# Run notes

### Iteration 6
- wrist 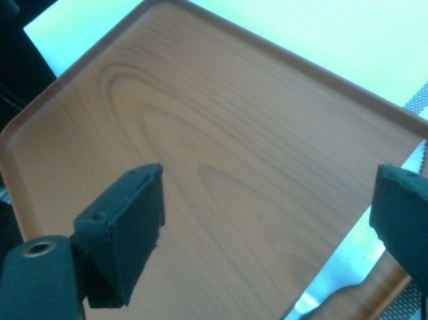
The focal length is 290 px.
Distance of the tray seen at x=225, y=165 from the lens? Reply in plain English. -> Maybe 8.7 inches.

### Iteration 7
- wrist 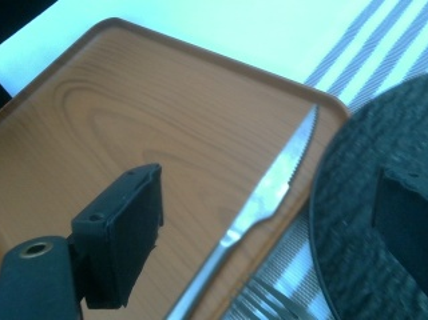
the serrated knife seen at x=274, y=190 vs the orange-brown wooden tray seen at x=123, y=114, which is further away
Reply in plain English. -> The orange-brown wooden tray, by depth.

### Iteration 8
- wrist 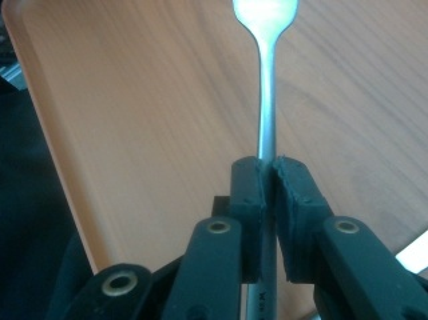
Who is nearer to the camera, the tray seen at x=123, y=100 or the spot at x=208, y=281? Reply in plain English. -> The spot at x=208, y=281.
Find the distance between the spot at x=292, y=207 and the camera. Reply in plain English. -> 3.0 inches, roughly.
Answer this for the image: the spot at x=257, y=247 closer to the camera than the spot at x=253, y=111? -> Yes
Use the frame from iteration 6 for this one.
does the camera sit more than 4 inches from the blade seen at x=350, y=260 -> Yes
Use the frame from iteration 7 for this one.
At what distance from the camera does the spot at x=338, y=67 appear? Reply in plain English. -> The camera is 9.3 inches from the spot at x=338, y=67.

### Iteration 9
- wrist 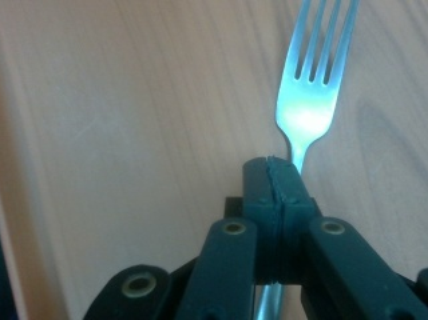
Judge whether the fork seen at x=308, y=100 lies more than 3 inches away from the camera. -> Yes

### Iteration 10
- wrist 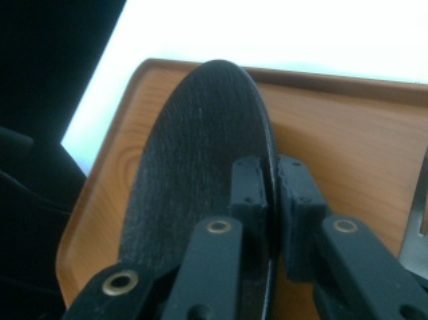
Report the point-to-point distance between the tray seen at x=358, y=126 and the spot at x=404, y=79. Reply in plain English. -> roughly 1.2 inches
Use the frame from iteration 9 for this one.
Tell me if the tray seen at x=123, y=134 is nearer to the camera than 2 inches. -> No
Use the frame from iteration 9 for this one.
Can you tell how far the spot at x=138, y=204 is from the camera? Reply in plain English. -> Estimated at 4.9 inches.
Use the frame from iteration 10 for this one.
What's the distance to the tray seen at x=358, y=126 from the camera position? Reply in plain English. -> 5.6 inches, roughly.
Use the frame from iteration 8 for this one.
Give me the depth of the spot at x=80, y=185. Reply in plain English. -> Approximately 7.9 inches.
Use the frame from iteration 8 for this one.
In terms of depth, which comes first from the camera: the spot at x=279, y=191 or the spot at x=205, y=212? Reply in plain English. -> The closer one is the spot at x=279, y=191.
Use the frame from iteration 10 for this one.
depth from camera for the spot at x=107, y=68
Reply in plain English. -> About 18.0 inches from the camera.
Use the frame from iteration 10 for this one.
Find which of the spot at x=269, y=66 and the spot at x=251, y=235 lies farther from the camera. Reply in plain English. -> That's the spot at x=269, y=66.
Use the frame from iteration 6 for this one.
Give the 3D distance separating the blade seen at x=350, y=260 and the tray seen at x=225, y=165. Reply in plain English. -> Somewhere around 4.2 inches.
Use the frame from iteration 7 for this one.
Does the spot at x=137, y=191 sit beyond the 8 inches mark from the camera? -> No
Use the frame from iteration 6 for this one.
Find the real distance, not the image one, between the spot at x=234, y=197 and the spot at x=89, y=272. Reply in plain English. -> It's about 5.7 inches.
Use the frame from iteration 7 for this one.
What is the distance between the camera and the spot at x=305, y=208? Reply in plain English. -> 7.4 inches, roughly.
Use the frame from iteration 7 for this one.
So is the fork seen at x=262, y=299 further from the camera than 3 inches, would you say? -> Yes
